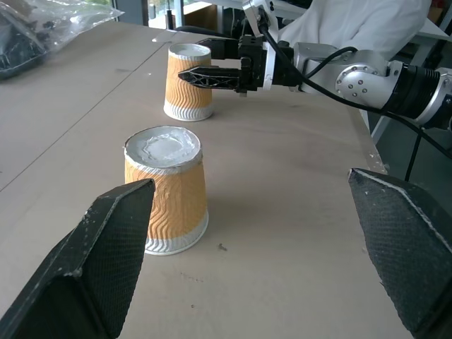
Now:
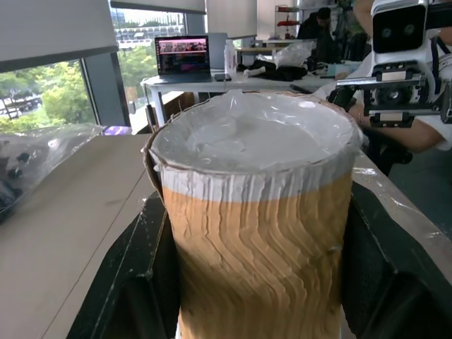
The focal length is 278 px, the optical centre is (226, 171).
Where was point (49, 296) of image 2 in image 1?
[69, 113]
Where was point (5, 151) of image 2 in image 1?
[33, 15]
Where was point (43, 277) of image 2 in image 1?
[65, 103]
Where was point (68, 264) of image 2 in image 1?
[84, 100]
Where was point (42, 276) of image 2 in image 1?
[64, 103]
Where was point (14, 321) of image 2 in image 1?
[47, 121]
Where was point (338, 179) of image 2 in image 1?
on the gripper
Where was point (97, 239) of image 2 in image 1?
[106, 90]
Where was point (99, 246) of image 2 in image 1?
[107, 94]
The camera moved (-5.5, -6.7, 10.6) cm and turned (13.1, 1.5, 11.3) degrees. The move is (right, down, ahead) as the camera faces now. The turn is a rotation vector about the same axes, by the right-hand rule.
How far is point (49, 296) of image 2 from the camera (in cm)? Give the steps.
Match in image 1: (69, 113)
Lens distortion: too large to triangulate
Depth: about 25.2 cm
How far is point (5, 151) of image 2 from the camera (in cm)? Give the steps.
Match in image 1: (33, 15)
Lens distortion: too large to triangulate
Depth: about 46.7 cm
